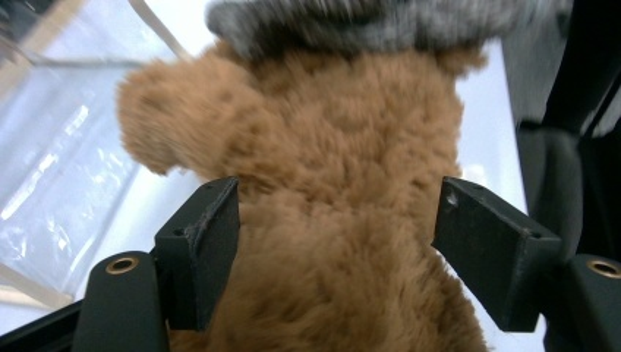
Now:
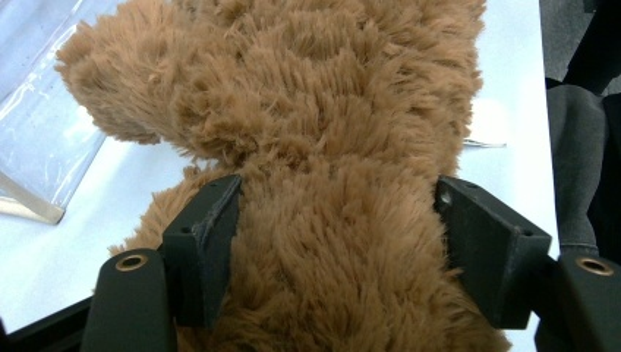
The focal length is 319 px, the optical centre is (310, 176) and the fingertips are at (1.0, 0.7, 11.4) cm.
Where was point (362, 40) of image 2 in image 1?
[331, 175]
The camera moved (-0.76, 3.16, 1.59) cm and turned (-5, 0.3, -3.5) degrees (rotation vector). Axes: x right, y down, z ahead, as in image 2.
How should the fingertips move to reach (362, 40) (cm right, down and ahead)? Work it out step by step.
Same point in image 1: (331, 175)
Lens distortion: small
Without the rotation = (331, 175) rotated by (5, -0.3, 3.5) degrees = (330, 148)
Parallax in y = 148 - 40 = 108 px
Pixels from centre = 148 - 176 = -28 px
Depth = (focal length * move down - pixels from centre * move ahead) / parallax = (319 * 3.16 - (-28) * 1.59) / 108 = (1008.04 - (-44.52)) / 108 = 1052.56 / 108 = 9.7 cm
Right of the camera = (x - centre x) * depth / focal length = (362 - 310) * 9.7 / 319 = 1.6 cm
Down from the camera = (y - centre y) * depth / focal length = (40 - 176) * 9.7 / 319 = -4.1 cm
From the fingertips = (right, down, depth) - fingertips = (1.6, -4.1, 9.7) - (1.0, 0.7, 11.4) = (0.6, -4.8, -1.7) cm
Between the fingers? no
